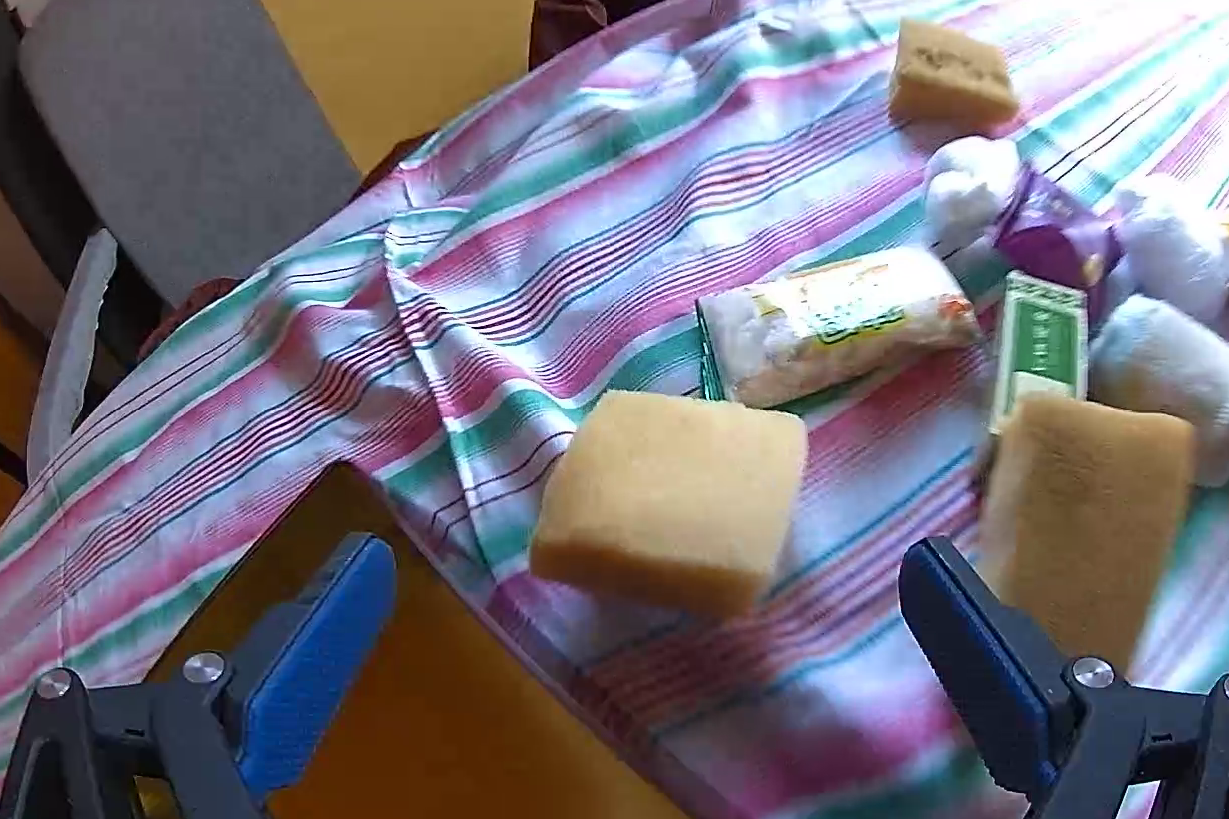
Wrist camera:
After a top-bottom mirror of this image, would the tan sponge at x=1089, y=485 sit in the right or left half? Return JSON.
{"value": "right"}
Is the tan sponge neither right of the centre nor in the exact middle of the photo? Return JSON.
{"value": "no"}
